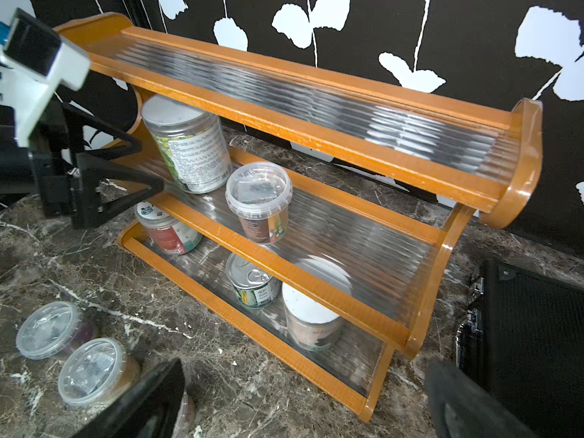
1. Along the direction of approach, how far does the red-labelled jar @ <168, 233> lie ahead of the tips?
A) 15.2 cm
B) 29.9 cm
B
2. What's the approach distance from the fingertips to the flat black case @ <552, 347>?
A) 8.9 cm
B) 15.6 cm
B
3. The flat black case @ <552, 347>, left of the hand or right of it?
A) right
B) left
A
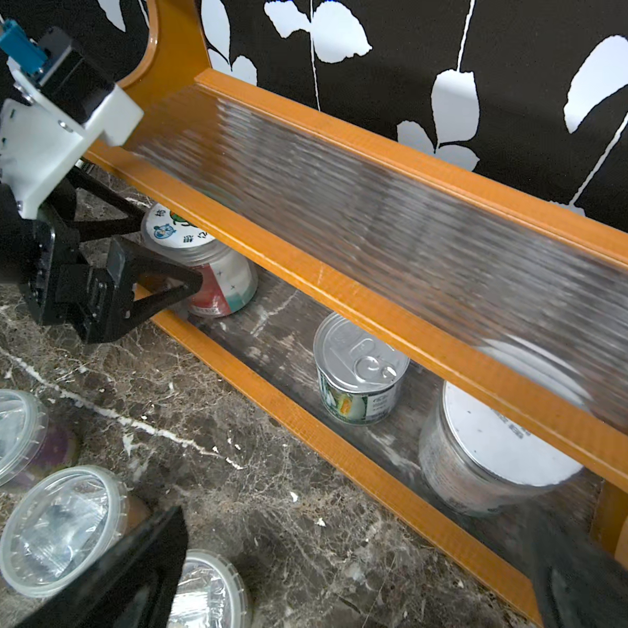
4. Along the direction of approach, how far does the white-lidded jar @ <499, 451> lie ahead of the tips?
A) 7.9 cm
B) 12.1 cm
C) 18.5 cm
A
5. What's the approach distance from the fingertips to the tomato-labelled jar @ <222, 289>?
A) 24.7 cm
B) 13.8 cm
A
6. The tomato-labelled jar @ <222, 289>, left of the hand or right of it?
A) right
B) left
B
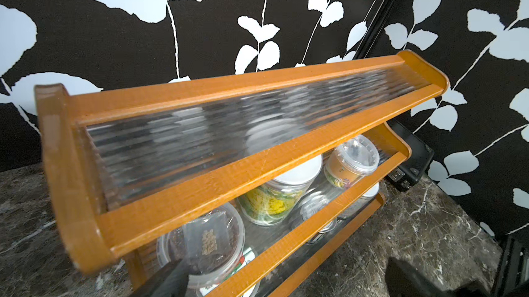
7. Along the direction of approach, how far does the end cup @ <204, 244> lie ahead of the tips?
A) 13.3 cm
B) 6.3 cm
B
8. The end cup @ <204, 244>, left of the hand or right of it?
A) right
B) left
B
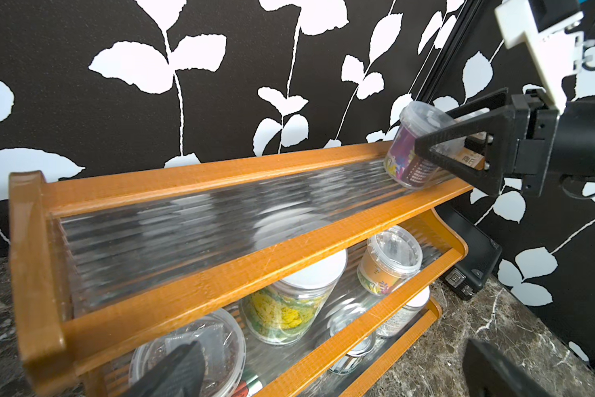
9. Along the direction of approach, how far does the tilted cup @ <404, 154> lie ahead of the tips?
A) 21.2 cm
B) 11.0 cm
A
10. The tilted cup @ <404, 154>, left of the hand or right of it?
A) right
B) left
A
